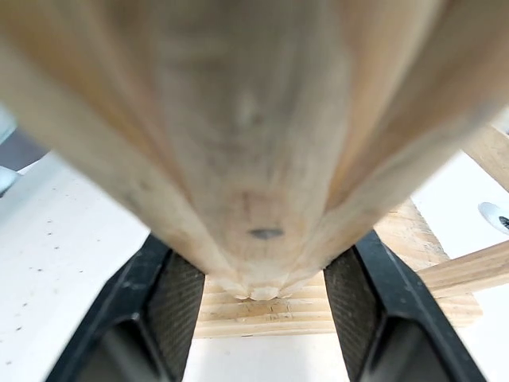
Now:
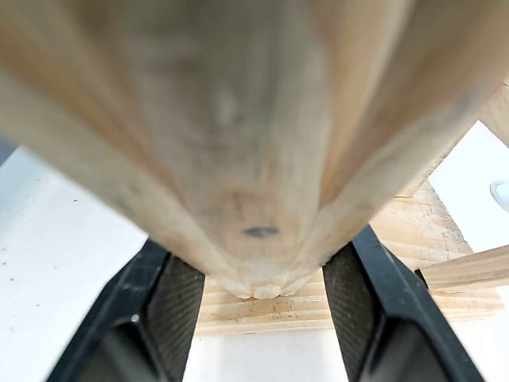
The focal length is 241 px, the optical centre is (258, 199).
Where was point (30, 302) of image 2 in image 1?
[73, 273]
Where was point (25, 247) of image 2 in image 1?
[70, 226]
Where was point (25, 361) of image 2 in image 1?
[63, 325]
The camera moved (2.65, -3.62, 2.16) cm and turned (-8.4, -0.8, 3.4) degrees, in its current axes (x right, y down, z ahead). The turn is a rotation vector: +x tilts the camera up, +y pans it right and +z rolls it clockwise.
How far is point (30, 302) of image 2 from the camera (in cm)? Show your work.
In image 1: (73, 273)
Lens distortion: small
Without the rotation = (73, 273) rotated by (8.4, 0.8, -3.4) degrees = (88, 245)
Shift in x = 88 − 30 = 58 px
Pixels from centre = 88 − 258 = -170 px
Depth = (focal length × move right − pixels from centre × move ahead) ÷ shift = (241 × 2.65 − (-170) × 2.16) ÷ 58 = (638.65 − (-367.2)) ÷ 58 = 1005.85 ÷ 58 = 17.3 cm
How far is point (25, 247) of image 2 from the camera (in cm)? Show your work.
In image 1: (70, 226)
Lens distortion: small
Without the rotation = (70, 226) rotated by (8.4, 0.8, -3.4) degrees = (78, 201)
Shift in x = 78 − 25 = 53 px
Pixels from centre = 78 − 258 = -180 px
Depth = (focal length × move right − pixels from centre × move ahead) ÷ shift = (241 × 2.65 − (-180) × 2.16) ÷ 53 = (638.65 − (-388.8)) ÷ 53 = 1027.45 ÷ 53 = 19.4 cm
